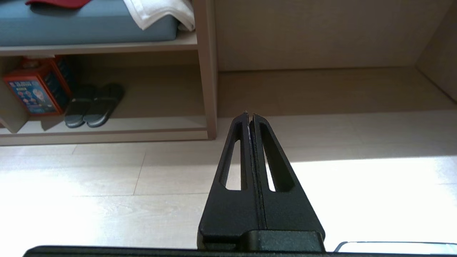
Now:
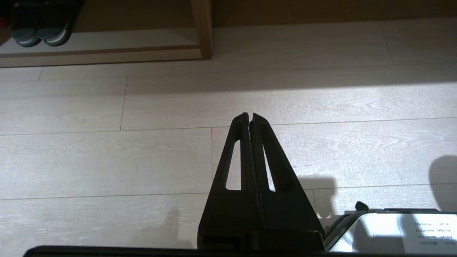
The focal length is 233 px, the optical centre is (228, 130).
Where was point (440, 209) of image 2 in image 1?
out of view
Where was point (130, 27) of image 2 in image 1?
[154, 115]
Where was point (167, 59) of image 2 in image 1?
[180, 139]
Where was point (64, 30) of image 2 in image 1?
[104, 116]
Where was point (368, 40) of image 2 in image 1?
[339, 126]
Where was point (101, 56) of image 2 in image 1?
[128, 135]
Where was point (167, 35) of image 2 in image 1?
[182, 121]
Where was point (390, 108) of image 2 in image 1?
[366, 177]
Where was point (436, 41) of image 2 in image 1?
[392, 128]
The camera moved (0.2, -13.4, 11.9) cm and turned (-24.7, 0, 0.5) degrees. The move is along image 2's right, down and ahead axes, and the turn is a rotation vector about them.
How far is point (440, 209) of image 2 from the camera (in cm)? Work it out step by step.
In image 1: out of view, so can't triangulate
Estimated depth ≈ 62.6 cm
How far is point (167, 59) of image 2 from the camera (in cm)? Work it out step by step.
In image 1: (180, 139)
Lens distortion: small
Without the rotation = (180, 139) rotated by (24.7, 0, -0.5) degrees = (176, 34)
Disparity in y = 34 − 59 = -25 px
Pixels from centre = 34 − 130 = -96 px
Depth = (focal length × move down − pixels from centre × move ahead) / disparity = (233 × (-13.4) − (-96) × 11.9) / (-25) = (-3122.2 − (-1142.4)) / (-25) = -1979.8 / (-25) = 79.2 cm
